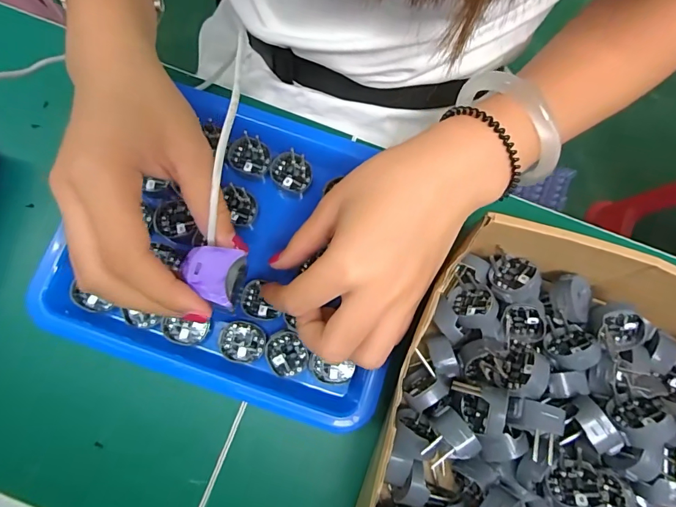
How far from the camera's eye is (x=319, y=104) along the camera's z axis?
0.314 m

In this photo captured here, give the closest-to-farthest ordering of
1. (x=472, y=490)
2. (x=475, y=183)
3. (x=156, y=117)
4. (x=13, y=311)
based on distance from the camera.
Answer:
(x=156, y=117) → (x=475, y=183) → (x=472, y=490) → (x=13, y=311)

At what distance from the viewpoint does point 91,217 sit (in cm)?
17.0

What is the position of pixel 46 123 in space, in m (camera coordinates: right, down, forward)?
(-0.210, -0.094, 0.304)

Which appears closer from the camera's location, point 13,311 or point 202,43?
point 13,311

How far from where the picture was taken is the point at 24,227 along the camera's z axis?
290mm

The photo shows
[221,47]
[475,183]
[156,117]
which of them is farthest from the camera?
[221,47]

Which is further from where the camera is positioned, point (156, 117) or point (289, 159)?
point (289, 159)

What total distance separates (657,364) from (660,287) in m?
0.056

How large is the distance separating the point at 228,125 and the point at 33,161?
194mm

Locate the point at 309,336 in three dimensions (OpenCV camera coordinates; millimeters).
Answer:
(-15, 43, 220)

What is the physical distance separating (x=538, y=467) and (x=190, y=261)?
0.203 meters

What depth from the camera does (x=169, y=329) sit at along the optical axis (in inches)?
10.40

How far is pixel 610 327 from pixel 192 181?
0.247 metres

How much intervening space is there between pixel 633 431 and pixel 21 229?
391 millimetres

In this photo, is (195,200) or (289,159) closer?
(195,200)

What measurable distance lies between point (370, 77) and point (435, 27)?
0.180 ft

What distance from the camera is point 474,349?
0.833ft

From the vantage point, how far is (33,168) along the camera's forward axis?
296 millimetres

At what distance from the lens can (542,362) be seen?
229mm

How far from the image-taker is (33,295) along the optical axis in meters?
0.250

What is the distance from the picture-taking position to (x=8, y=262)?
0.285 meters

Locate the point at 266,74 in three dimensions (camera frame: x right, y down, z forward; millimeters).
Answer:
(-54, -135, 318)
